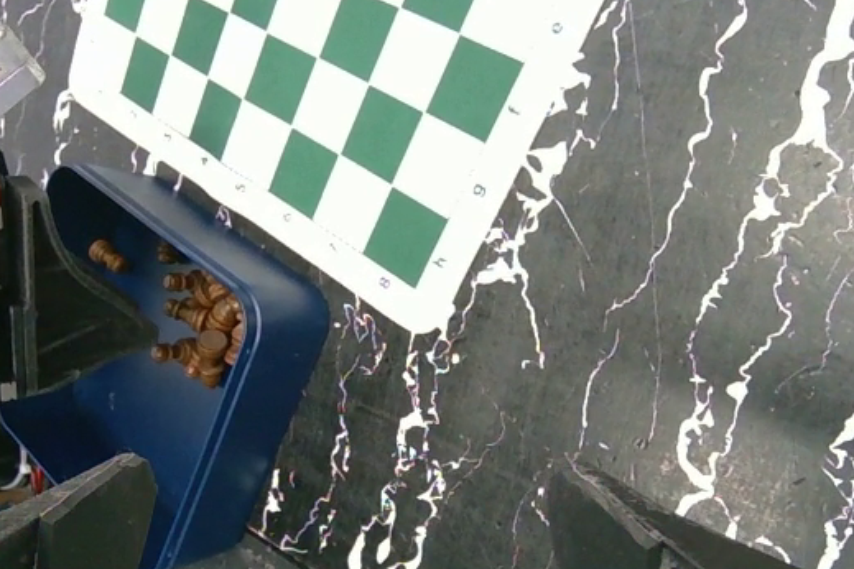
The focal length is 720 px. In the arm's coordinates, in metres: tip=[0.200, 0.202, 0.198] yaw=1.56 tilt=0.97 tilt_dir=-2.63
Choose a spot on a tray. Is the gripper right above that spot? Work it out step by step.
Tray: at (176, 462)
Where the gripper would land: (616, 400)
Offset right in the picture ~ -0.277 m
Offset up in the picture ~ -0.054 m
Picture right, in the arm's axes = (cos(yaw), sin(yaw)) = (cos(1.56), sin(1.56)) = (0.011, 1.000)
Picture up, in the arm's axes = (-sin(yaw), cos(yaw)) = (-1.000, 0.011)
Move = offset right * picture right + offset up * picture up = -0.277 * (0.011, 1.000) + (-0.054) * (-1.000, 0.011) = (0.051, -0.278) m
New position = tip + move = (0.200, 0.202) + (0.051, -0.278) = (0.251, -0.076) m
Distance to move = sqrt(0.051**2 + (-0.278)**2) = 0.283 m
Lined up (within 0.02 m)? 0.283 >= 0.02, so no
